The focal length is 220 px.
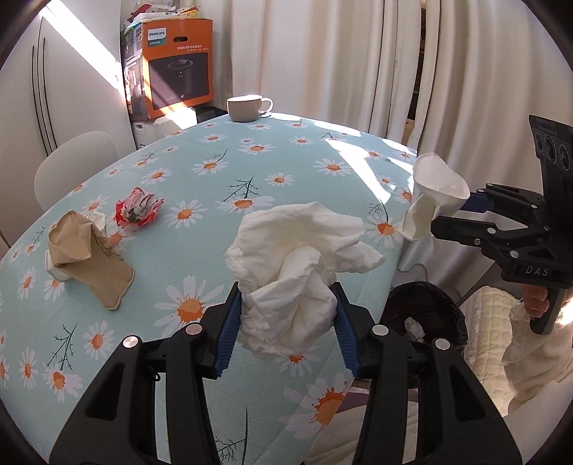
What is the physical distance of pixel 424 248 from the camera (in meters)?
1.007

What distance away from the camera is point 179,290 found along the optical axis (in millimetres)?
177

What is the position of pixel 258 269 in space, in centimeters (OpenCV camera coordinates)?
(-1.2, 1.6, 9.7)

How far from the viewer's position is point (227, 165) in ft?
1.150

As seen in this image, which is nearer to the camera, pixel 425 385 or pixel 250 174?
pixel 425 385

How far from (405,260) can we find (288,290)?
3.837 feet

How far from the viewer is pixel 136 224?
0.782ft

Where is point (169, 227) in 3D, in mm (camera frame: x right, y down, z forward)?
(-138, -6, 237)

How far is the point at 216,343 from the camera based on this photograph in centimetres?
7.0

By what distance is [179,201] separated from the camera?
0.900ft

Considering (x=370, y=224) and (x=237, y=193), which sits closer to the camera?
(x=370, y=224)

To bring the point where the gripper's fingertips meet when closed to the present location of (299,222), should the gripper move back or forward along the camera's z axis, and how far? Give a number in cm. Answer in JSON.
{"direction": "back", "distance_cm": 2.7}

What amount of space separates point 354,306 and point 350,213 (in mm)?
190

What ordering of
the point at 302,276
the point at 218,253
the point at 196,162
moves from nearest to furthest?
1. the point at 302,276
2. the point at 218,253
3. the point at 196,162

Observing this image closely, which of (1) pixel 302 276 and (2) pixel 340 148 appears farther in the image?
(2) pixel 340 148

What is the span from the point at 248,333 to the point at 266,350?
1.2cm

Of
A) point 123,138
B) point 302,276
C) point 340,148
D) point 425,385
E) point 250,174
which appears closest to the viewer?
point 425,385

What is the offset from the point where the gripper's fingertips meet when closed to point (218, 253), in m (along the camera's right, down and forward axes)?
(-0.067, -0.015, 0.081)

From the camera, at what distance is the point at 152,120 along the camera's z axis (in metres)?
0.843

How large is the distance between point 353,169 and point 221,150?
0.257 m

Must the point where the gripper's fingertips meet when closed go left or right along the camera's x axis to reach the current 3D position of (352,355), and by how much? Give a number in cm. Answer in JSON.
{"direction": "right", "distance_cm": 2.6}

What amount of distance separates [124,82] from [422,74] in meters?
1.442

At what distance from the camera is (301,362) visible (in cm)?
13.8

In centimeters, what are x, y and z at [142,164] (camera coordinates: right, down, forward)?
(-29.8, -14.2, 37.2)

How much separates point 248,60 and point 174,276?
1.162m

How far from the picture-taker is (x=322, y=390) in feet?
0.401

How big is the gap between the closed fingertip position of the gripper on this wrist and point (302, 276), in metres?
0.045
